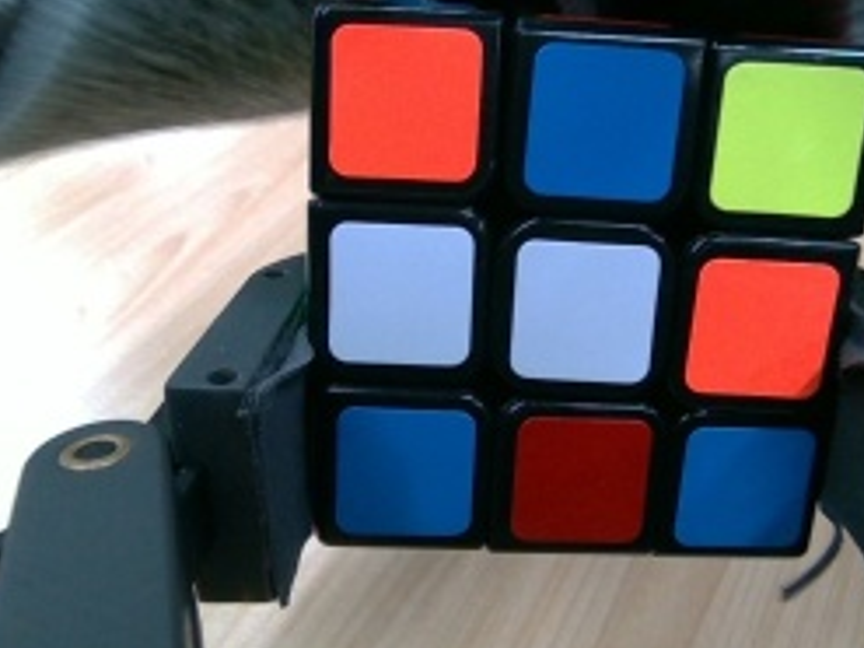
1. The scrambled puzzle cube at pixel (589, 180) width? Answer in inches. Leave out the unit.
2.3
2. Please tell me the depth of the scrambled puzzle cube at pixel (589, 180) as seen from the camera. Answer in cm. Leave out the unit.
8.1
